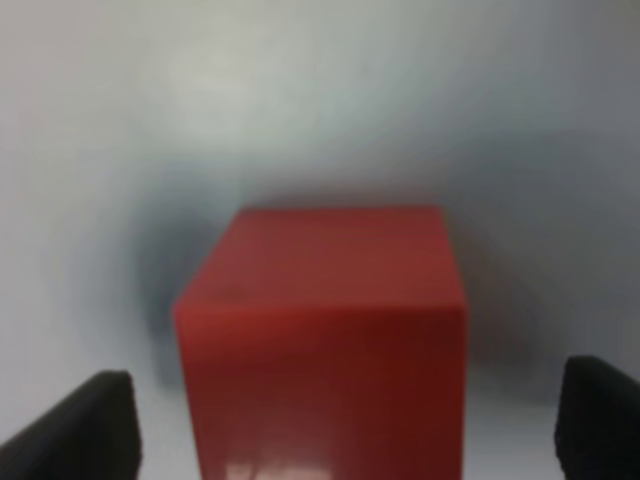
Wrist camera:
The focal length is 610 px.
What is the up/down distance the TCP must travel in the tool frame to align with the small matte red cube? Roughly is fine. 30 mm up.
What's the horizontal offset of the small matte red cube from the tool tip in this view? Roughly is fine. 3 mm to the left.
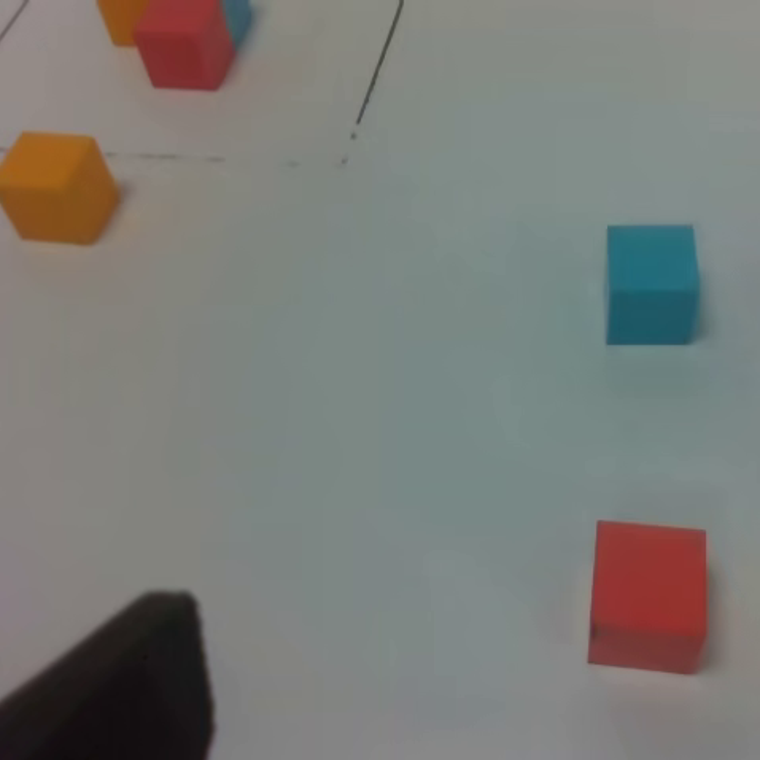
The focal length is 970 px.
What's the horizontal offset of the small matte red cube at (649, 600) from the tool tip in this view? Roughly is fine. 51 mm to the right.
